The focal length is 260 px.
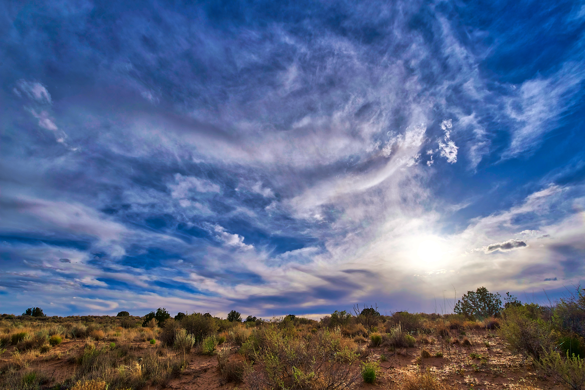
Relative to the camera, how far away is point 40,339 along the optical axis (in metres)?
14.1

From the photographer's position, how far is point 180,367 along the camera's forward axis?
10.4 meters

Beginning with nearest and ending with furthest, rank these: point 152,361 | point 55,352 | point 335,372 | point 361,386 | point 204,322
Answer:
1. point 335,372
2. point 361,386
3. point 152,361
4. point 55,352
5. point 204,322

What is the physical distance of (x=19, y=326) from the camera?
19.1 meters

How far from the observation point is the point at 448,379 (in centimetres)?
856

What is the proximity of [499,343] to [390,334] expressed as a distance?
5231 millimetres

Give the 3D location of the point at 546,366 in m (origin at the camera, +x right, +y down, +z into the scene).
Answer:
(7.36, 4.98, 7.40)

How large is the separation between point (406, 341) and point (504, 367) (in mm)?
4935

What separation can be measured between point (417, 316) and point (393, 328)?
9683 mm

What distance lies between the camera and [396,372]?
31.7 ft

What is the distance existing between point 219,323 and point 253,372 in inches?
545

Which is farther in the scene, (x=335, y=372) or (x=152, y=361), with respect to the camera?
(x=152, y=361)

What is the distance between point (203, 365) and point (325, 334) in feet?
18.7

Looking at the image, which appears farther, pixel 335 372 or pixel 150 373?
pixel 150 373

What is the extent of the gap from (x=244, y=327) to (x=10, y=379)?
47.8ft

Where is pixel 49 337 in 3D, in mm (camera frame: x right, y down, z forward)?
(-14302, 8401, 15031)

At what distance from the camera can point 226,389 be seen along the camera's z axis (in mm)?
8773

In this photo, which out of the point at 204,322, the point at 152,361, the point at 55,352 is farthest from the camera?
the point at 204,322

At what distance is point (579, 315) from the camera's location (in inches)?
454

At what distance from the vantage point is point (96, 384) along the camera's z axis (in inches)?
297

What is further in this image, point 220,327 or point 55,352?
point 220,327

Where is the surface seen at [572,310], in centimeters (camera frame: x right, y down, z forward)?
(1315, 543, 1199)

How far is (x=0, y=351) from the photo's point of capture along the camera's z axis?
467 inches
